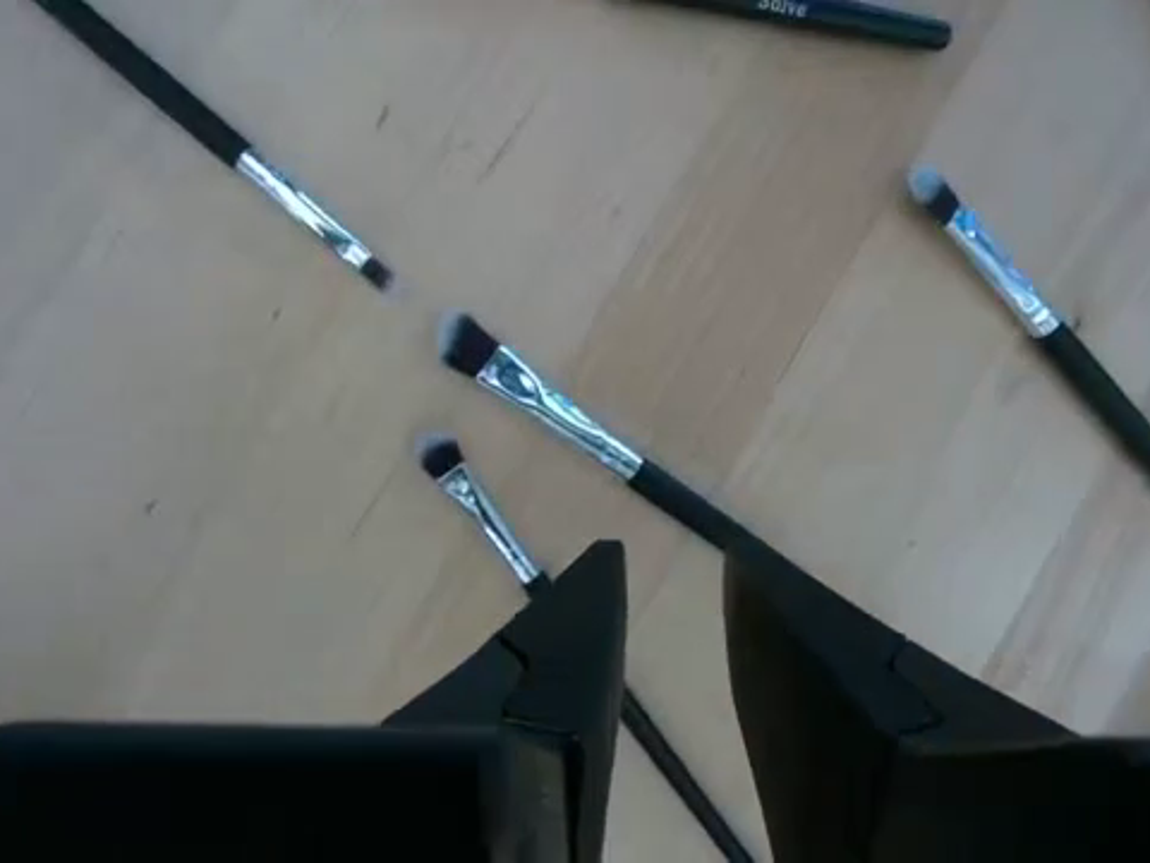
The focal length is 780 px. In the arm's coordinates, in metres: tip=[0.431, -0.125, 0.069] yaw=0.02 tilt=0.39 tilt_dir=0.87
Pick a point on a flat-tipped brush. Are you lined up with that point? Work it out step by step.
Flat-tipped brush: at (542, 413)
Going straight down, the gripper lands at: (562, 506)
Offset right in the picture ≈ -0.005 m
Offset up in the picture ≈ 0.021 m
Picture right, in the arm's axes = (cos(yaw), sin(yaw)) = (cos(0.02), sin(0.02)) = (1.000, 0.020)
Picture up, in the arm's axes = (-sin(yaw), cos(yaw)) = (-0.020, 1.000)
Move = offset right * picture right + offset up * picture up = -0.005 * (1.000, 0.020) + 0.021 * (-0.020, 1.000) = (-0.005, 0.021) m
New position = tip + move = (0.431, -0.125) + (-0.005, 0.021) = (0.426, -0.104) m
Length of the move = sqrt((-0.005)^2 + 0.021^2) = 0.022 m
Lined up (within 0.02 m)? 0.022 >= 0.02, so no
